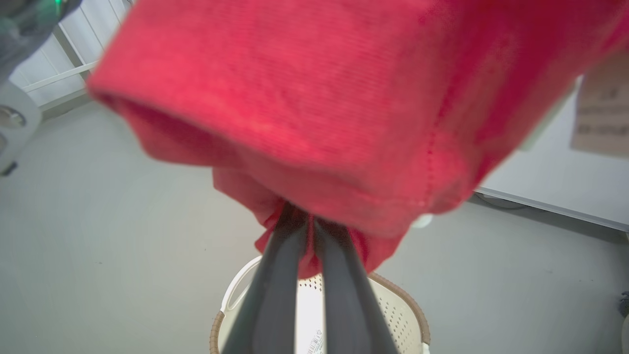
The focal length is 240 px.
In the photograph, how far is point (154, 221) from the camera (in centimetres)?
76.1

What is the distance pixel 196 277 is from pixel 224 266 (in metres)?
0.074

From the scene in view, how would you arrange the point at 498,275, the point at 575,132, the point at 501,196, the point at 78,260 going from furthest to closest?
the point at 78,260 > the point at 501,196 > the point at 498,275 > the point at 575,132

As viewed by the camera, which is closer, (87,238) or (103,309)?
(103,309)

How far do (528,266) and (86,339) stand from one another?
99.2cm

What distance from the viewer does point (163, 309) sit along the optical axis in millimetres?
542

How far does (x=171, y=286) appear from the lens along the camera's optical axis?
1.929 feet

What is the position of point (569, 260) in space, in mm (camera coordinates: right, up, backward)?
(598, -198, -522)

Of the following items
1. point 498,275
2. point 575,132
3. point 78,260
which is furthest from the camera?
point 78,260

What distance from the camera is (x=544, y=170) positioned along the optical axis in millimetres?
499

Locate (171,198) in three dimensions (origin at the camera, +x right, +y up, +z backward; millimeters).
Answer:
(-487, -81, -827)

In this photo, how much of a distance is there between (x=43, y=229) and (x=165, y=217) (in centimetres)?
37.3

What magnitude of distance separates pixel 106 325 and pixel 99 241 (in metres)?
0.296

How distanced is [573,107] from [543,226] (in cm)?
34.7

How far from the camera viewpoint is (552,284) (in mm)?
492

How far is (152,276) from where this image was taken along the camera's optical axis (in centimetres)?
61.4

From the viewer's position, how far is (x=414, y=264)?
0.565 metres

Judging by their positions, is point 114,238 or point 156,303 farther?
point 114,238

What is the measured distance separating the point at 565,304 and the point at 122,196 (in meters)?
1.298

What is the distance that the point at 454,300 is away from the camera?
0.498 m

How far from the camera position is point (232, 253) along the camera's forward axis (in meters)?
0.643

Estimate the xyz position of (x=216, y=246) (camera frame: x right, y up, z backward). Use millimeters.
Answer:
(-267, -198, -666)

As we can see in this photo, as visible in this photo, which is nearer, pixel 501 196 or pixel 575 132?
pixel 575 132
